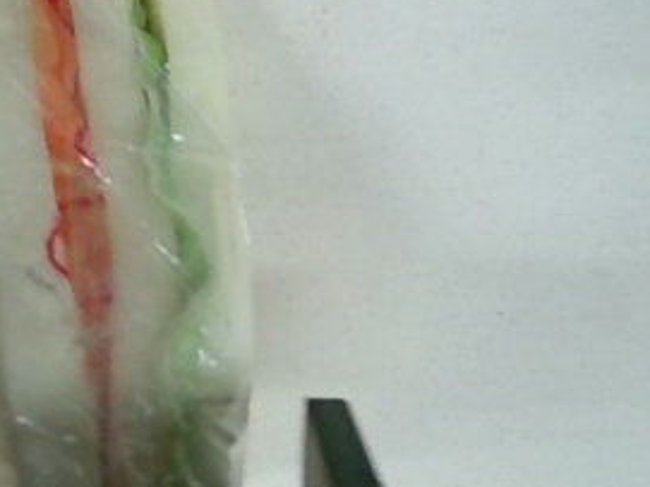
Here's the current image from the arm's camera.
Measure how far the cream tray at x=557, y=145 and the point at x=372, y=370 are from each other. (Unit: m) Format: JSON
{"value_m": 0.074}
So how far away from us is the cream tray at x=557, y=145 in this picture? (Unit: m) Format: JSON
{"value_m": 0.241}
Find the depth of the point at x=617, y=353. (Unit: m) Format: JSON
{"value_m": 0.267}
depth check: the point at x=615, y=368 vs the point at x=432, y=63, which is farther
Format: JSON
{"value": "point at x=615, y=368"}
Give me the depth of the point at x=372, y=370. (Unit: m) Format: JSON
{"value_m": 0.251}
The point at x=37, y=248 or the point at x=572, y=53: which one is farther away from the camera? Format: JSON
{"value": "point at x=572, y=53"}
Need depth of the point at x=44, y=392 from the camera. (Unit: m) Format: JSON
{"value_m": 0.138}
